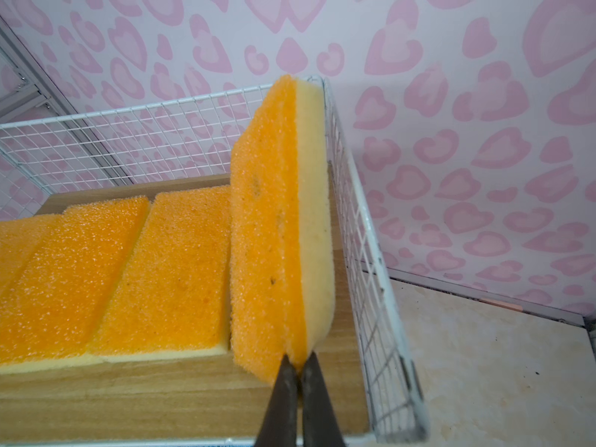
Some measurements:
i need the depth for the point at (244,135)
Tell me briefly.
I'd say 14.0 cm.

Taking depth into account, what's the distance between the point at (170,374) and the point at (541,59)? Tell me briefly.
Roughly 43.6 cm.

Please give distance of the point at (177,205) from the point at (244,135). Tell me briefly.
About 8.8 cm.

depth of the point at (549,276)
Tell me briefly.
The point at (549,276) sits about 47.3 cm away.

